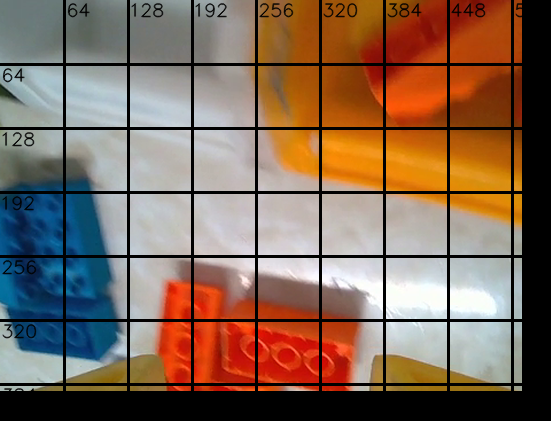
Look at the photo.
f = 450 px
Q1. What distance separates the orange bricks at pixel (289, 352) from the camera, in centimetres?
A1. 21.6 centimeters

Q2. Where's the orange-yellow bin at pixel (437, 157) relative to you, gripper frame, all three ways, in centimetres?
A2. 5.4 centimeters right / 2.4 centimeters up / 6.6 centimeters forward

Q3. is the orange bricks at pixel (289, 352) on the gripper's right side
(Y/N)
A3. Y

